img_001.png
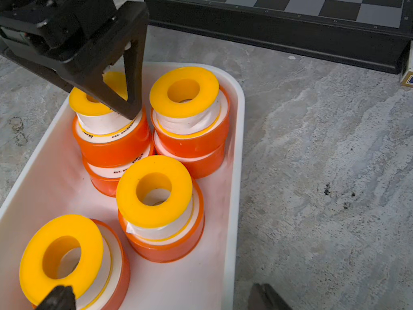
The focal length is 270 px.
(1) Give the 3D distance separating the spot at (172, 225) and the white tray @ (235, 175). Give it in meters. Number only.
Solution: 0.053
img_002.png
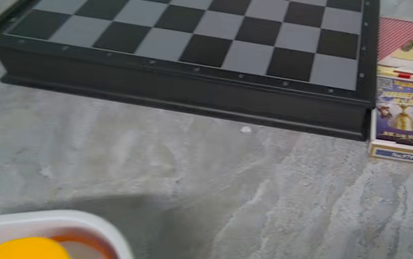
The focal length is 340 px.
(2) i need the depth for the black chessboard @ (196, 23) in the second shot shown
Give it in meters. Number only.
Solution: 0.370
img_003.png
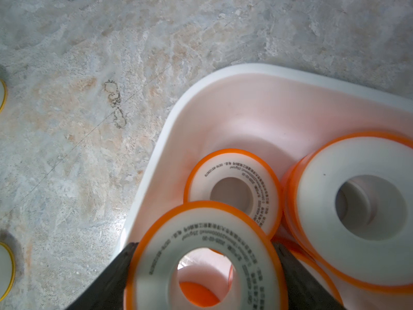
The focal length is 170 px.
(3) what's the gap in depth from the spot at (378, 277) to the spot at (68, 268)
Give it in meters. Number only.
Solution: 0.087
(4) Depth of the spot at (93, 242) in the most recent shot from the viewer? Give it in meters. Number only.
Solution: 0.170
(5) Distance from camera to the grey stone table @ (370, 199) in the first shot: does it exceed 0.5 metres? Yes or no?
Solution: No.
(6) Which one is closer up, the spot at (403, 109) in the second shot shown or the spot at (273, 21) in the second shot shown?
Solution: spot at (403, 109) in the second shot shown
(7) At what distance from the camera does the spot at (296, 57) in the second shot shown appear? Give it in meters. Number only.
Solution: 0.319
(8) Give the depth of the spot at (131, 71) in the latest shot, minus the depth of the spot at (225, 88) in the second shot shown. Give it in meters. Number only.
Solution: -0.129
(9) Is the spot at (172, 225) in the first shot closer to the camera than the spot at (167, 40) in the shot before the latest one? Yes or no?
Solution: Yes.
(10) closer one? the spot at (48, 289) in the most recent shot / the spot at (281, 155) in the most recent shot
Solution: spot at (281, 155) in the most recent shot
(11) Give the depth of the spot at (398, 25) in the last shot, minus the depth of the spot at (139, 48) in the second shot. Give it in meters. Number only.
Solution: -0.199
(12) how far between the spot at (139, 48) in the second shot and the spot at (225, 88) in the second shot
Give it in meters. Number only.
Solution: 0.088
